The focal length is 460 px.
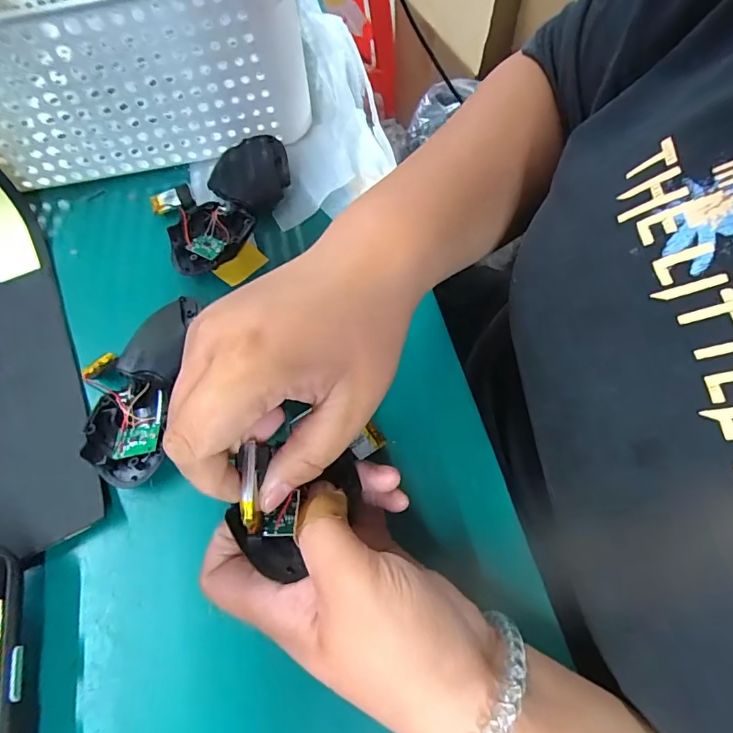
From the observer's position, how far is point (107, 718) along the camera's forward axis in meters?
0.21

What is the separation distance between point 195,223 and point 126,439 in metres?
0.16

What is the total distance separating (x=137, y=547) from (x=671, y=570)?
0.808 feet

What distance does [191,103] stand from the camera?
1.044ft

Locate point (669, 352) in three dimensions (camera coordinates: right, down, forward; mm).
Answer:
(104, -5, 159)

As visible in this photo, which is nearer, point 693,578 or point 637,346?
point 693,578

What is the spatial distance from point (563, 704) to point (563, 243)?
0.588 ft

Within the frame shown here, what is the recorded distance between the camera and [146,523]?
0.25 m

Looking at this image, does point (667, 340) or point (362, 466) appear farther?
point (362, 466)

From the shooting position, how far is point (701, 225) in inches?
6.04

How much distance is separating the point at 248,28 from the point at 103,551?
31.4 cm

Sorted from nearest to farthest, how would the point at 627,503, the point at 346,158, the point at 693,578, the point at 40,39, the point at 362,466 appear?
the point at 693,578, the point at 627,503, the point at 362,466, the point at 40,39, the point at 346,158

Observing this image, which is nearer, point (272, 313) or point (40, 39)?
point (272, 313)

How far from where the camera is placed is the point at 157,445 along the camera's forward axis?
26.1 centimetres

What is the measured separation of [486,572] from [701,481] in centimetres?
12.1

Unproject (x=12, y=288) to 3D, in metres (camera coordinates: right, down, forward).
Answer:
(-0.252, -0.055, 0.328)

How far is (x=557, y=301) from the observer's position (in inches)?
7.95

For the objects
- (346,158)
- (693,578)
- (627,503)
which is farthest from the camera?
(346,158)

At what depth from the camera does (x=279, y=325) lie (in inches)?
6.24

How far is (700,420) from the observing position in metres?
0.15

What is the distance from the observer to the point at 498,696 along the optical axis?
15.2 cm

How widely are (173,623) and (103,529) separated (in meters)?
0.06

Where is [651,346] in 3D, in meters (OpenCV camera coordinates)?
(0.101, -0.007, 0.164)
